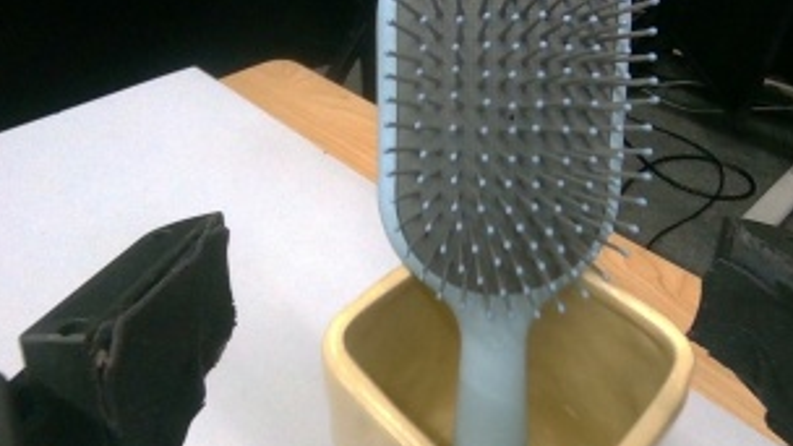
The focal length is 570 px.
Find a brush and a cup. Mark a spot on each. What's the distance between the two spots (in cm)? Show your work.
Brush: pixel (509, 113), depth ≈ 14.3 cm
Cup: pixel (405, 436), depth ≈ 13.3 cm
Gap across the image ≈ 8.2 cm
Depth gap = 14.3 - 13.3 = 1.0 cm
Total distance = √(gap across the image² + depth gap²) = √(8.2² + 1.0²) = 8.3 cm
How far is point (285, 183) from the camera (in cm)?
39.0
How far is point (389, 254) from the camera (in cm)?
33.9
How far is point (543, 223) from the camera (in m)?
0.15
